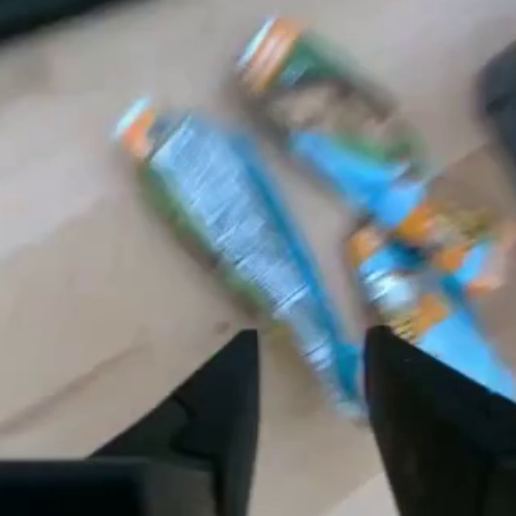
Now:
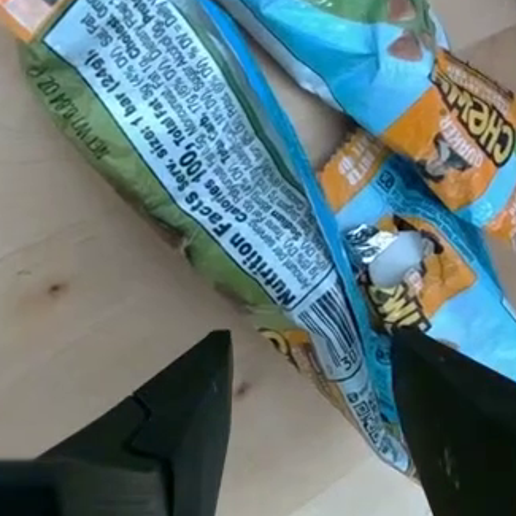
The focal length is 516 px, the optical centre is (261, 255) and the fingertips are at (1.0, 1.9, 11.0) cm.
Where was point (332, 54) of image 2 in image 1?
[358, 180]
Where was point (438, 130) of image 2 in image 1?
[429, 225]
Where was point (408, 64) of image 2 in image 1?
[408, 186]
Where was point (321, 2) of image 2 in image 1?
[351, 153]
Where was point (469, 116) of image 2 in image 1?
[447, 219]
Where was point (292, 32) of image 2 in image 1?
[331, 168]
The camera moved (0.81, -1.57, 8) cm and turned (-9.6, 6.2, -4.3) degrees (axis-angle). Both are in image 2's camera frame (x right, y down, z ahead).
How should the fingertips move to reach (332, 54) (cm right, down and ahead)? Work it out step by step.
Match in image 1: (358, 180)
Lens distortion: small
Without the rotation = (358, 180) rotated by (9.6, -6.2, 4.3) degrees = (312, 96)
Disparity in y = 96 − 54 = 42 px
Pixels from centre = 96 − 255 = -159 px
Depth = (focal length × move down − pixels from centre × move ahead) / disparity = (516 × (-1.57) − (-159) × 8) / 42 = (-810.12 − (-1272)) / 42 = 461.88 / 42 = 11.0 cm
Right of the camera = (x − centre x) × depth / focal length = (332 − 261) × 11.0 / 516 = 1.5 cm
Down from the camera = (y − centre y) × depth / focal length = (54 − 255) × 11.0 / 516 = -4.3 cm
From the fingertips = (right, down, depth) − fingertips = (1.5, -4.3, 11.0) − (1.0, 1.9, 11.0) = (0.5, -6.2, 0.0) cm
Would the fingertips close on that exact spot? no
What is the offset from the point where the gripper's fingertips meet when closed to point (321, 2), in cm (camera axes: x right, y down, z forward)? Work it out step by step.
Match in image 1: (351, 153)
Lens distortion: small
Without the rotation = (351, 153) rotated by (9.6, -6.2, 4.3) degrees = (308, 67)
Disparity in y = 67 − 2 = 65 px
Pixels from centre = 67 − 255 = -188 px
Depth = (focal length × move down − pixels from centre × move ahead) / disparity = (516 × (-1.57) − (-188) × 8) / 65 = (-810.12 − (-1504)) / 65 = 693.88 / 65 = 10.7 cm
Right of the camera = (x − centre x) × depth / focal length = (321 − 261) × 10.7 / 516 = 1.2 cm
Down from the camera = (y − centre y) × depth / focal length = (2 − 255) × 10.7 / 516 = -5.2 cm
From the fingertips = (right, down, depth) − fingertips = (1.2, -5.2, 10.7) − (1.0, 1.9, 11.0) = (0.2, -7.1, -0.3) cm
Would the fingertips close on that exact spot? no
